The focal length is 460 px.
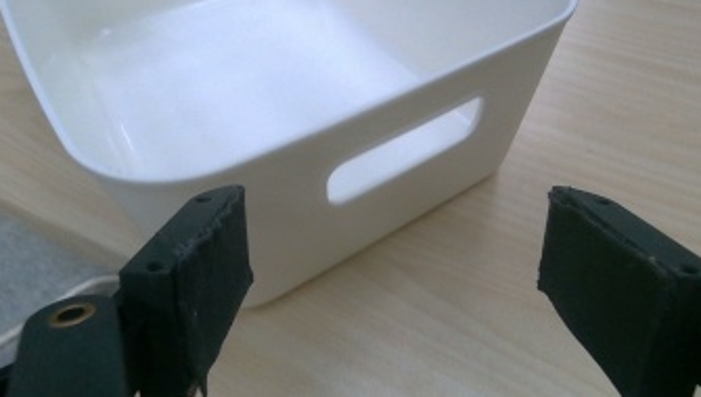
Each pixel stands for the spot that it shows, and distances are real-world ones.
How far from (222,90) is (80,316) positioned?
0.236 m

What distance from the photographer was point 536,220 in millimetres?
224

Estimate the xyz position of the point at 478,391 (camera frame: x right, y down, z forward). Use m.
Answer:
(0.049, 0.074, 0.175)

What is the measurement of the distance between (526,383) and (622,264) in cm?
12.2

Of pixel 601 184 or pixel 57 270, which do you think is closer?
pixel 57 270

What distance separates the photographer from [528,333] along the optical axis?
7.46 inches

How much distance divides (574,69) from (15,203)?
34.2 centimetres

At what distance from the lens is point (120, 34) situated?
31.8 cm

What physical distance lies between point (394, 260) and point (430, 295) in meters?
0.023

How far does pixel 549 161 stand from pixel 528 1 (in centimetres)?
8.9

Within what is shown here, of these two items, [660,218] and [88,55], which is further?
[88,55]

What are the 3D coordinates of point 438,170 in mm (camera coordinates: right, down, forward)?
(38, -12, 195)

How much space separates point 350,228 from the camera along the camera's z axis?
0.186 metres

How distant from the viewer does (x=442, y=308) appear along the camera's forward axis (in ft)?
0.645

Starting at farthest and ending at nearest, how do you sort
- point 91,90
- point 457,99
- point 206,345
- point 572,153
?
point 91,90
point 572,153
point 457,99
point 206,345

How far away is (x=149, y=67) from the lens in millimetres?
296

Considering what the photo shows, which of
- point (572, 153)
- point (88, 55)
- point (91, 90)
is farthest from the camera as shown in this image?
point (88, 55)

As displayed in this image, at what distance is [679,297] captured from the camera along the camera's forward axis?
0.212 feet

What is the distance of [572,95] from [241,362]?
0.248 m

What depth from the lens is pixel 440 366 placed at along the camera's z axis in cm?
18.1

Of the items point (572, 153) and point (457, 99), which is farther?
point (572, 153)

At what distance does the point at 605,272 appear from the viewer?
78mm

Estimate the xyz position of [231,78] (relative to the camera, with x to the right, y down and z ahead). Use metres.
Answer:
(-0.076, -0.077, 0.288)
